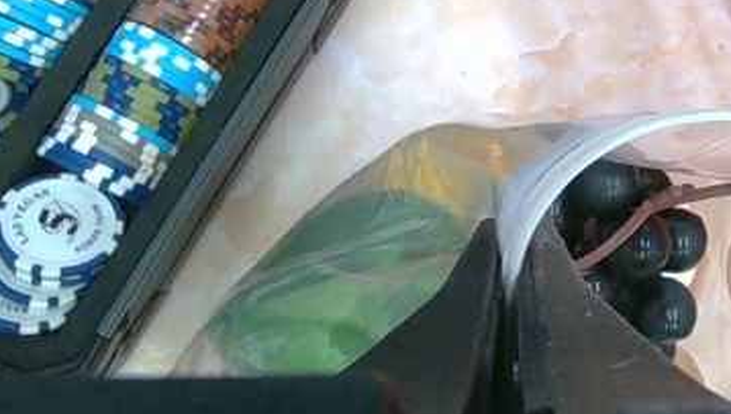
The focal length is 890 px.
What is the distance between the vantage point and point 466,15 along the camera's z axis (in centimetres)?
39.1

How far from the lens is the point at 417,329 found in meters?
0.098

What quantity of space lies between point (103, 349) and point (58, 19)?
0.371 feet

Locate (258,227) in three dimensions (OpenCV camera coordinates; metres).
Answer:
(-0.042, 0.008, 0.373)

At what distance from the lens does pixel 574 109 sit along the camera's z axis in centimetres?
38.5

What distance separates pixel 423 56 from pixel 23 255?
0.574ft

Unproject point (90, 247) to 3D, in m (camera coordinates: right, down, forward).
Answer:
(-0.090, 0.013, 0.318)

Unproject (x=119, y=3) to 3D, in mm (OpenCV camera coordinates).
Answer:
(-86, -74, 328)

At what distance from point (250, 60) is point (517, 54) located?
12.4 centimetres

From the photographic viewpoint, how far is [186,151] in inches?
12.78

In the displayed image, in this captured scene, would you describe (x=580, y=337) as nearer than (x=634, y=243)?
Yes

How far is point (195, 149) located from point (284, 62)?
46 mm

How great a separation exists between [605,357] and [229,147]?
25.0 centimetres

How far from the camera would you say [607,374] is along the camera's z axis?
8.4 centimetres

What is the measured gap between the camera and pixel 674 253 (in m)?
0.227

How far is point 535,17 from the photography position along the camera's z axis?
39.1 centimetres

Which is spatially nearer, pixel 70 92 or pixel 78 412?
pixel 78 412

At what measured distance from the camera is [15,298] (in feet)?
1.033

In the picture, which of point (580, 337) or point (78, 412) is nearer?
point (78, 412)

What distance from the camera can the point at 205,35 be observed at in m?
0.315

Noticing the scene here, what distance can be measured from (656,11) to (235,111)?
20.1cm

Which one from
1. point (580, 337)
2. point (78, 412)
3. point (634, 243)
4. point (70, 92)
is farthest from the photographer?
point (70, 92)

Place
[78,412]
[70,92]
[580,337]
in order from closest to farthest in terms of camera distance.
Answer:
[78,412], [580,337], [70,92]
